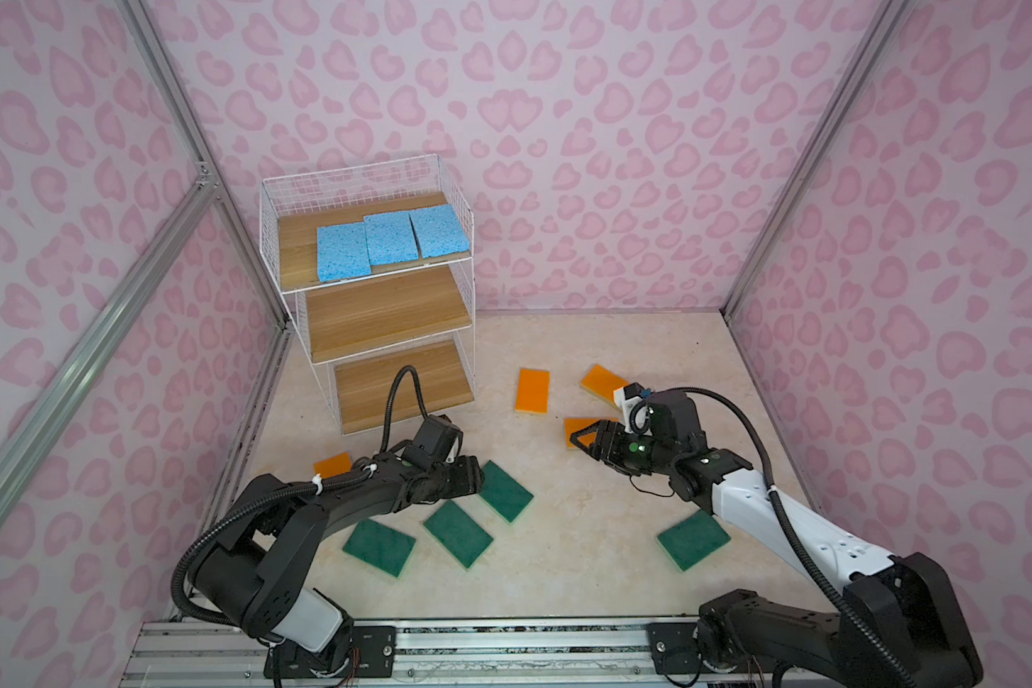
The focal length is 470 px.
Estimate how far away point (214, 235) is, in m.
0.994
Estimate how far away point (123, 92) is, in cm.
74.0
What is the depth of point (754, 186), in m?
0.997
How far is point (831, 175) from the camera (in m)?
0.912
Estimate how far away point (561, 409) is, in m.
1.044
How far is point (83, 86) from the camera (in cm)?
67.5
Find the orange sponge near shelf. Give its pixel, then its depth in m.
(532, 386), 1.073 m
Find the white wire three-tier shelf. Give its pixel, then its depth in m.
(376, 260), 0.718 m
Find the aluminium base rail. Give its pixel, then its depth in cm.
(588, 661), 74.1 cm
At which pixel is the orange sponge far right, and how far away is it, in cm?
(599, 380), 108.6 cm
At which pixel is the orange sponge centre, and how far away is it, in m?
(587, 439), 0.815 m
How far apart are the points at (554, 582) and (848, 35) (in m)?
1.050
